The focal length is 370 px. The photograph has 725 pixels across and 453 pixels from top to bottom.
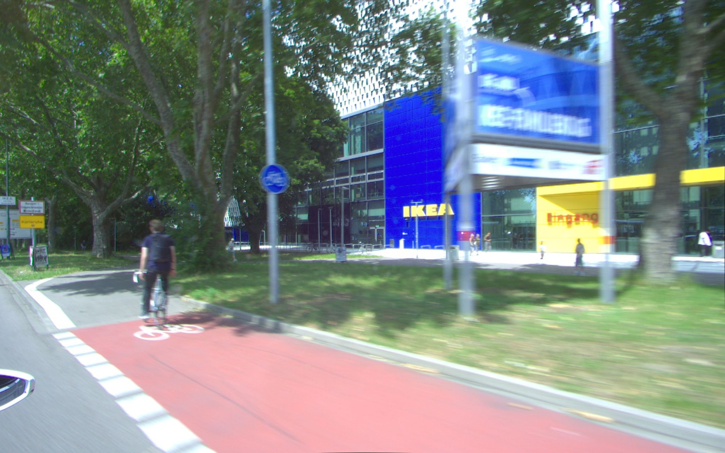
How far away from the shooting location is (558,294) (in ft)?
27.7

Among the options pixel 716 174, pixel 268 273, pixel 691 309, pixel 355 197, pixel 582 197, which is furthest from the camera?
pixel 355 197

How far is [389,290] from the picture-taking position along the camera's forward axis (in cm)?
899

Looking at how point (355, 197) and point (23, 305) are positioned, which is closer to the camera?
point (23, 305)

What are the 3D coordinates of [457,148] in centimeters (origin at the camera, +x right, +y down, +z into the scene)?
(169, -146, 666)

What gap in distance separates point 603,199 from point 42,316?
3093 cm

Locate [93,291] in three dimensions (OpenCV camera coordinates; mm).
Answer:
(-7511, 1572, 10340)

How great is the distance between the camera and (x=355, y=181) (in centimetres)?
4981

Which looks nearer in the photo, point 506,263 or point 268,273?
point 268,273

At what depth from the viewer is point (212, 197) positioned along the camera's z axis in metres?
12.7

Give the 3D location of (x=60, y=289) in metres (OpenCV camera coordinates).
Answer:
(-8.94, 1.59, 10.97)

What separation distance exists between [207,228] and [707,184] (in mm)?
28675

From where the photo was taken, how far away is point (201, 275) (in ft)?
41.7

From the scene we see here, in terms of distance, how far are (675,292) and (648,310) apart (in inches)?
116

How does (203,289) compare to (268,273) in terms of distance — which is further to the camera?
(268,273)

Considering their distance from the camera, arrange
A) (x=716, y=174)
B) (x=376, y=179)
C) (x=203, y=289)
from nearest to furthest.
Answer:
(x=203, y=289)
(x=716, y=174)
(x=376, y=179)

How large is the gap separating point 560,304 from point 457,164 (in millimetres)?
3265

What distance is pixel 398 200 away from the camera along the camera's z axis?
38540 millimetres

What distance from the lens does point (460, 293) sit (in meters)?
8.36

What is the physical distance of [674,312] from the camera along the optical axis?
6.25 meters

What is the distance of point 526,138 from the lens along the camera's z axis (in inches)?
240

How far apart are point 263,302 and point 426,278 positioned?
206 inches

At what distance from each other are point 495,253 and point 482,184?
2358 cm
